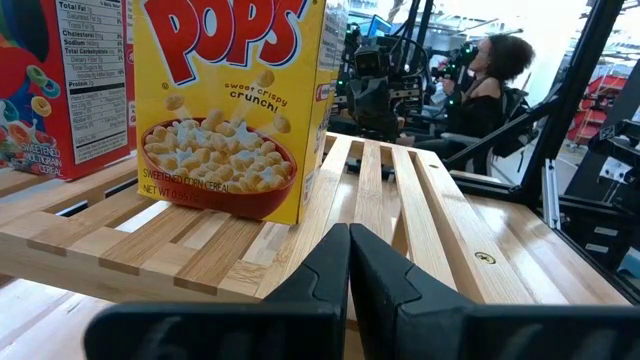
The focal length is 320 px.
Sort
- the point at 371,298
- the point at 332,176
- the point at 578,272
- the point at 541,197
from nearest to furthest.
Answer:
the point at 371,298 → the point at 332,176 → the point at 578,272 → the point at 541,197

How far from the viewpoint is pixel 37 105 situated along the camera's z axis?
5.44 inches

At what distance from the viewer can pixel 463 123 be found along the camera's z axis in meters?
2.08

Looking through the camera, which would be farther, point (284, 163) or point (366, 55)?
point (366, 55)

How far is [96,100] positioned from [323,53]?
0.373 feet

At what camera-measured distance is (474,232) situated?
165mm

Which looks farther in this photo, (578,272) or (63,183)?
(578,272)

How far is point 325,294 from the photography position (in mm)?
60

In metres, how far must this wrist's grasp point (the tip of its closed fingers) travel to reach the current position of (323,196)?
0.07

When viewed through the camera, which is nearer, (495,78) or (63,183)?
(63,183)

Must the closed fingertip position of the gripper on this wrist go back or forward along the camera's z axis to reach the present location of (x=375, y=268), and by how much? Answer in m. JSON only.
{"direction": "back", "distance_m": 0.036}

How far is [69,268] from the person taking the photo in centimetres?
11.2

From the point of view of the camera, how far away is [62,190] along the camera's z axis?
142 millimetres

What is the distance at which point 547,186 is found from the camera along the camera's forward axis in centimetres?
67.4

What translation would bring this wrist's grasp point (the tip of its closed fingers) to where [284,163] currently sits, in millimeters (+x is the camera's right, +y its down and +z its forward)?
(-26, -27, 25)

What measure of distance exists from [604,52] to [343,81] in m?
0.53

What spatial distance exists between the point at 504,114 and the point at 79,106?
2392 millimetres

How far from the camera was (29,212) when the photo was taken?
4.83 inches

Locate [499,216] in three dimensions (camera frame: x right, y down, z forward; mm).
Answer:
(358, 67, 650)

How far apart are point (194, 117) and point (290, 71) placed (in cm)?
4.4

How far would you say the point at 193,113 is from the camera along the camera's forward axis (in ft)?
0.43

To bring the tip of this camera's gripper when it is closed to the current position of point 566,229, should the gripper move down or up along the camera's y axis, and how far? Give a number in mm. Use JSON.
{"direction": "down", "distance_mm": 88}

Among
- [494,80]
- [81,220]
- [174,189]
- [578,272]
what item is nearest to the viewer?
[81,220]

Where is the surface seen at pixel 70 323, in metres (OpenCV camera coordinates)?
(-0.211, 0.118, 0.269)

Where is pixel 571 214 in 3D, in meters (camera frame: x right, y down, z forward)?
(0.570, 0.072, 0.733)

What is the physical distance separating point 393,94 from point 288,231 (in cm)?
49.1
